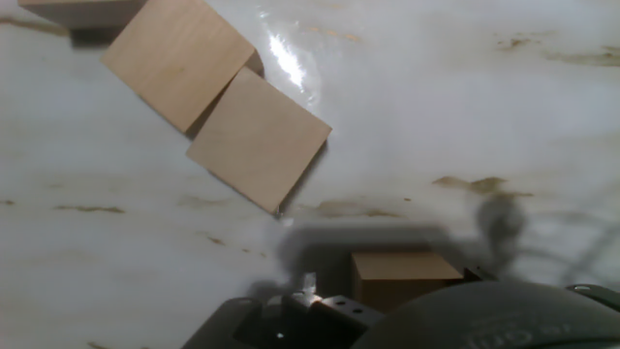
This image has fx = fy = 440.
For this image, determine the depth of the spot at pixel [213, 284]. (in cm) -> 25.1
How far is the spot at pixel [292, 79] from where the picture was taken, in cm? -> 24.4
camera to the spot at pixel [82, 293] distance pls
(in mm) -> 249
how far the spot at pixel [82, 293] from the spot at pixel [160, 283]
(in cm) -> 4.4
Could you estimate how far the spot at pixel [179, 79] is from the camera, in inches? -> 7.6
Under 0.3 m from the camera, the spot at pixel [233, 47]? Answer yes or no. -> yes
